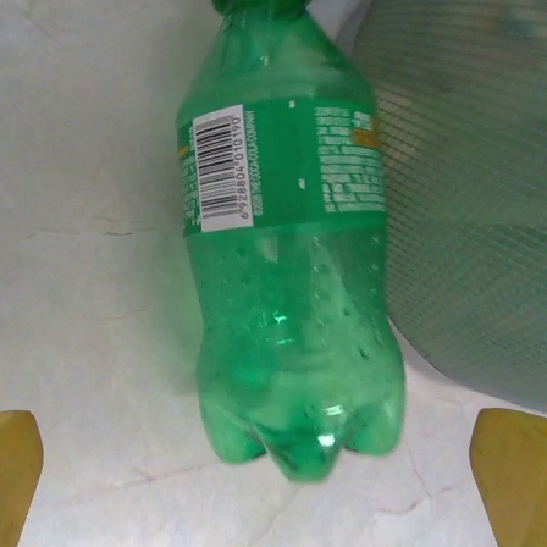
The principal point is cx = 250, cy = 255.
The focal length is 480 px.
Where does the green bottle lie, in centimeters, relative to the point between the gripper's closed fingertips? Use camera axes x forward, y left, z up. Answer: (3.2, -0.9, 3.3)
